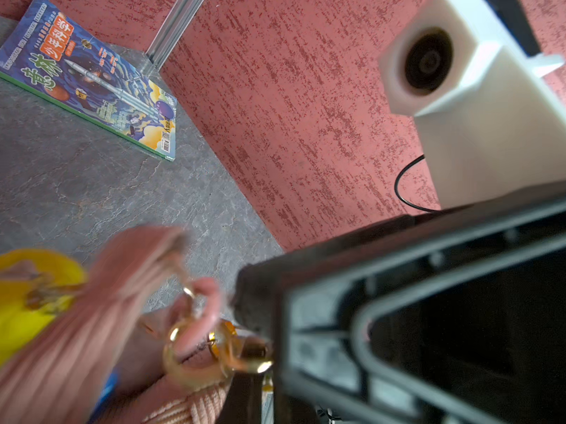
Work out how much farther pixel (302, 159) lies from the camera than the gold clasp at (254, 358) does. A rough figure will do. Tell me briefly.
The gap is 22 inches.

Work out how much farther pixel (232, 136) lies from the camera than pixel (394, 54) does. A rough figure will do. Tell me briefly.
The gap is 22 inches.

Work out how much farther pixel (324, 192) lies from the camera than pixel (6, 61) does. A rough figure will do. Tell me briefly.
The gap is 14 inches.

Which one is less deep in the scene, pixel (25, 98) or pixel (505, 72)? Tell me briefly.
Looks like pixel (505, 72).

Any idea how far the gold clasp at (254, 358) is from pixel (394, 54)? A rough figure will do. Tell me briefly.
The distance is about 5 inches.

